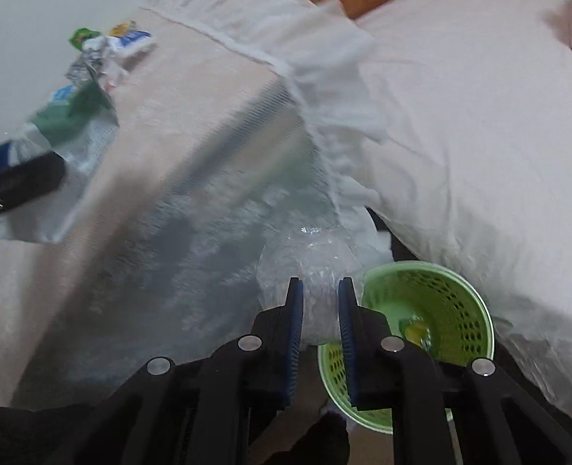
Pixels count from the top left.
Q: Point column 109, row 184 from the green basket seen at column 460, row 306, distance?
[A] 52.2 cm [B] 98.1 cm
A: A
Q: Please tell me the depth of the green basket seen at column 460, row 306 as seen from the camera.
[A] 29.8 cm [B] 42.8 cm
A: B
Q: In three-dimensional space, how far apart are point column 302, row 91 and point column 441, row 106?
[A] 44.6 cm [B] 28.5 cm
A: A
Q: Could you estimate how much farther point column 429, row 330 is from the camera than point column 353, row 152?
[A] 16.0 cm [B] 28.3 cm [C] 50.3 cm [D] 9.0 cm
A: B
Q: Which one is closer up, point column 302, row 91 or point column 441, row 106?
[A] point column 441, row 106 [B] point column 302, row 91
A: B
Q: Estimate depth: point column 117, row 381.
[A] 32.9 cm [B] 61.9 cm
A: A
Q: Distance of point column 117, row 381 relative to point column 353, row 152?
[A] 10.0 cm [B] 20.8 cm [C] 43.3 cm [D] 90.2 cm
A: C
